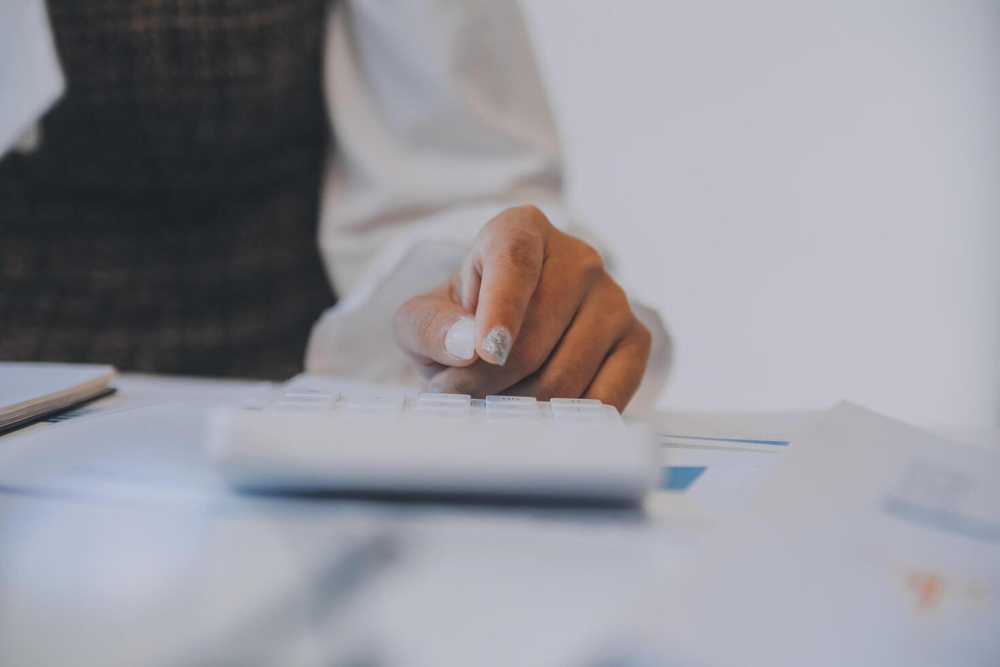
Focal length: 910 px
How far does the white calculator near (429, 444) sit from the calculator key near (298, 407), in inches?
around 2.4 in

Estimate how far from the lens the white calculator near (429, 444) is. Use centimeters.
around 29.1 cm

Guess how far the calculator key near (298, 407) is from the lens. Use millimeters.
around 326 mm

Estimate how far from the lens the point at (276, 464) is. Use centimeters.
around 29.0 cm

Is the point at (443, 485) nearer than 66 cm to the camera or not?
yes

